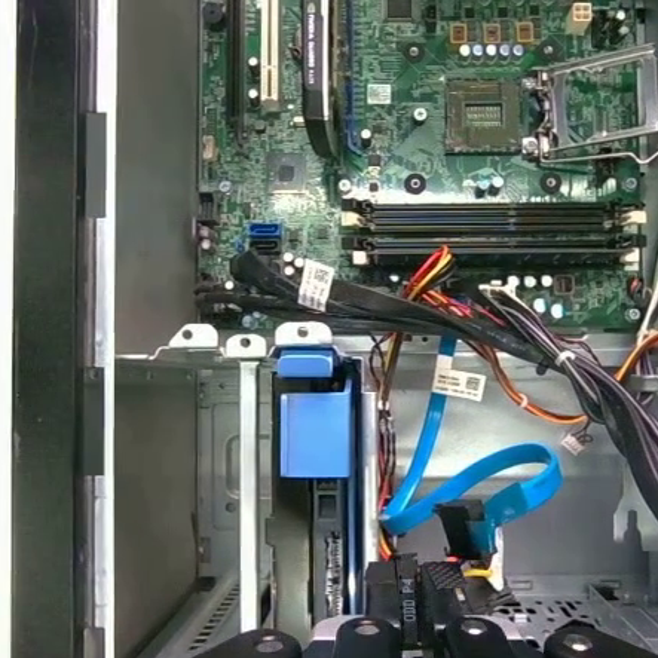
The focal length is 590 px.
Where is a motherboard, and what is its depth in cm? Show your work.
Location: (373, 134)
Opposite edges: (200, 158), (640, 165)
Span in pixels = √((640 − 200)² + (165 − 158)²) = 440 px
Real span ≈ 24.1 cm
Depth = focal length × real span / span in pixels = 590 × 24.1 / 440 = 32.3 cm
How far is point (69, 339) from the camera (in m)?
0.166
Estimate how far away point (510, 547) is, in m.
0.334
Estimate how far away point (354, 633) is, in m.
0.111
